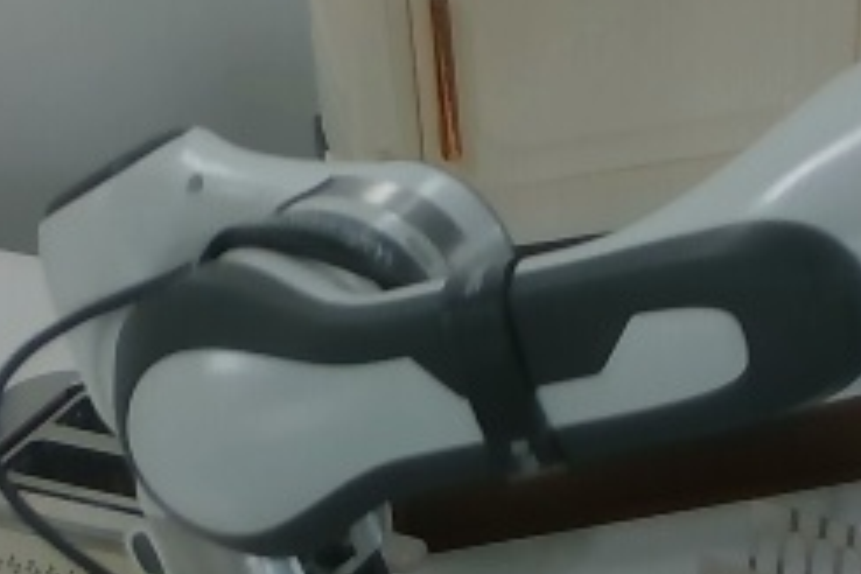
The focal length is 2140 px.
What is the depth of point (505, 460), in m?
0.663
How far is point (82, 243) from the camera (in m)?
0.782
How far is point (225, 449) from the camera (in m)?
0.679
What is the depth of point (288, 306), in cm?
67.8
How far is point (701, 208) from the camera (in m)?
0.633
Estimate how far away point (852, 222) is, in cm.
61.5
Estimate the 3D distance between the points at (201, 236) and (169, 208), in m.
0.015
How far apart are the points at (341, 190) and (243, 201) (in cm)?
4.0
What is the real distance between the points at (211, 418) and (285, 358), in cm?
3.1
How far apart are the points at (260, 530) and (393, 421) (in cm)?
6.4
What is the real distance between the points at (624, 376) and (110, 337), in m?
0.236
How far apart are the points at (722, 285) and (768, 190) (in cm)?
3.2
